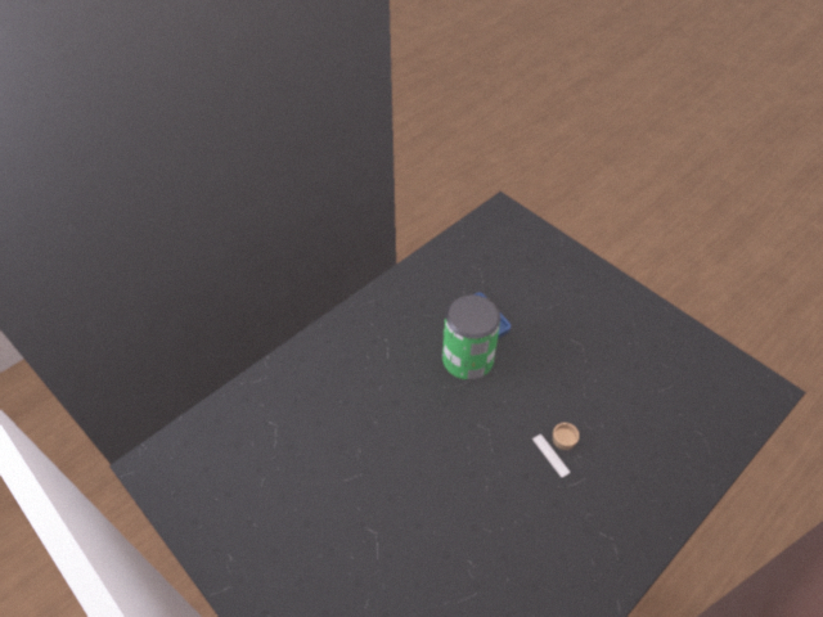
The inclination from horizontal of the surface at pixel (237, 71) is 90°.
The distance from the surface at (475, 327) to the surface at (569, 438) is 7.8 inches.
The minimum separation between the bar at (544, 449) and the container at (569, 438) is 0.3 inches.
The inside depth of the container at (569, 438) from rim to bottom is 0.4 inches.
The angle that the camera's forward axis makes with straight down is 38°.
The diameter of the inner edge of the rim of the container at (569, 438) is 1.2 inches.
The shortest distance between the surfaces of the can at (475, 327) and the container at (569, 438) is 4.9 inches.
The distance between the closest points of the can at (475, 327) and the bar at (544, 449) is 4.6 inches.
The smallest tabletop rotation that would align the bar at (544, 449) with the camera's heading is 30°.
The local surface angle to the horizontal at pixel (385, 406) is 0°.
